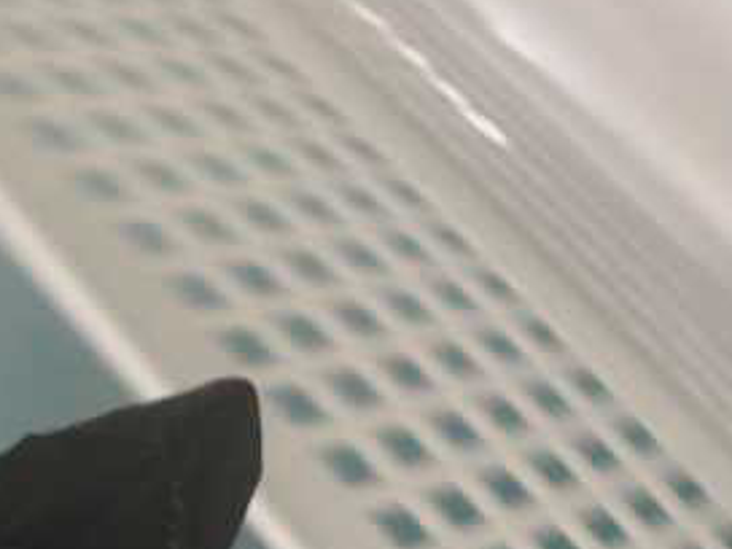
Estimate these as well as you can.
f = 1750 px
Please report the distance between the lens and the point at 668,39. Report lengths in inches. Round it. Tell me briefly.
Depth: 14 in.
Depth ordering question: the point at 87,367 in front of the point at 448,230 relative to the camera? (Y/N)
N.
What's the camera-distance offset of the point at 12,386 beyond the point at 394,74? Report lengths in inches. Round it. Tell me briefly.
I'd say 5 in.
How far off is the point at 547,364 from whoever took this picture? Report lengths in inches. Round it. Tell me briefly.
It's 14 in away.
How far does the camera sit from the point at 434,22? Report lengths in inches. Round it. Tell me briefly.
15 in or so.
